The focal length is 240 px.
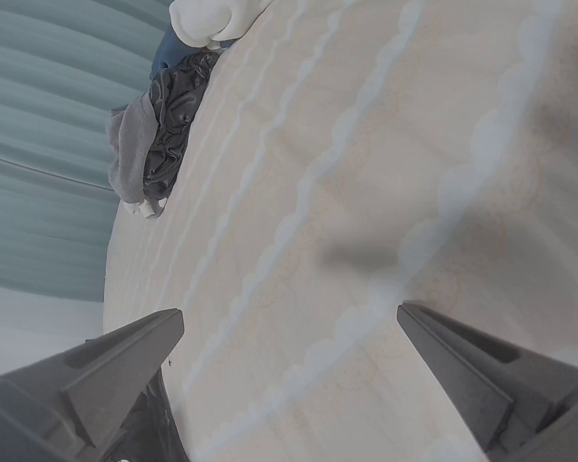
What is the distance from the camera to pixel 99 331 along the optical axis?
6.843ft

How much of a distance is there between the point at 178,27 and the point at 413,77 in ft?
1.185

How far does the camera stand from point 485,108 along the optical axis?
0.247 feet

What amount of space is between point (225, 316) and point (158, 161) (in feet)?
0.987

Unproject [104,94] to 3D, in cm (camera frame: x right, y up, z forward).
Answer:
(-116.4, 81.0, 107.1)

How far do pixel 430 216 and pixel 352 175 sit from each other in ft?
0.162

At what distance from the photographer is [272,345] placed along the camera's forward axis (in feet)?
0.524

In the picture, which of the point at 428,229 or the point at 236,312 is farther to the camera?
the point at 236,312

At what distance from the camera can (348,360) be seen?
0.117 m

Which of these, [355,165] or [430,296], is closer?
[430,296]

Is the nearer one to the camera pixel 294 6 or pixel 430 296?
pixel 430 296

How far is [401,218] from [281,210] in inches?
3.45

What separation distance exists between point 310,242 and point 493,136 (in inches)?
4.36

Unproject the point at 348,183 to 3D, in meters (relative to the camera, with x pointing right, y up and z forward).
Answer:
(0.034, 0.026, 0.130)

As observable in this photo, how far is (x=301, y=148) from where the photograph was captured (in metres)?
0.162

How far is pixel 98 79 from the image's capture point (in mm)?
988

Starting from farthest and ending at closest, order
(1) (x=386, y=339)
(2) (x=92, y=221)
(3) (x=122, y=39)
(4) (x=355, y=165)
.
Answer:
1. (2) (x=92, y=221)
2. (3) (x=122, y=39)
3. (4) (x=355, y=165)
4. (1) (x=386, y=339)

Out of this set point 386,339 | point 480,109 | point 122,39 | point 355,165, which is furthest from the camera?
point 122,39

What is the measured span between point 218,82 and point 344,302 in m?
0.365

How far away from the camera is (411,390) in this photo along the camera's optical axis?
0.091 m

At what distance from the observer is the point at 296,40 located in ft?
0.605

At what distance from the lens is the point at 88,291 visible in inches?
82.62

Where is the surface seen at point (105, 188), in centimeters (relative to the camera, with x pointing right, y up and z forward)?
(-141.3, 28.4, 150.1)
